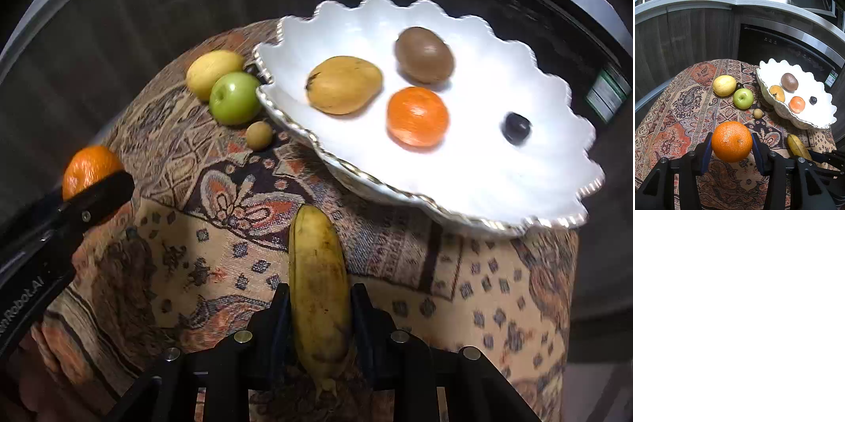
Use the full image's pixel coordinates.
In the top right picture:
i need the depth for the small tan round fruit near <757, 113>
(A) 33.1 centimetres (B) 21.9 centimetres
-> (B)
how far apart the small tan round fruit near <757, 113> and the cloth near <669, 129>
(A) 52.4 centimetres (B) 20.4 centimetres (C) 32.7 centimetres
-> (B)
I need to know: is the dark small fruit near <739, 85> over 60 centimetres from the camera?
(A) No (B) Yes
-> (A)
From this vantage point, how far off is the cloth near <669, 129>?
(A) 12.0 centimetres (B) 35.8 centimetres (C) 24.9 centimetres (D) 17.3 centimetres
-> (D)
Which is farther out, the surface at <688, 55> or the surface at <689, 121>?
(A) the surface at <688, 55> (B) the surface at <689, 121>
-> (A)
which is nearer, the surface at <731, 92> or the surface at <767, 49>
(A) the surface at <767, 49> (B) the surface at <731, 92>
-> (B)
Q: distance between the surface at <795, 110> and the dark small fruit near <739, 85>?
(A) 16.6 centimetres (B) 24.1 centimetres (C) 35.2 centimetres (D) 51.2 centimetres
-> (A)
For this image, determine the depth of the surface at <795, 110>.
(A) 23.4 centimetres (B) 39.2 centimetres
-> (A)
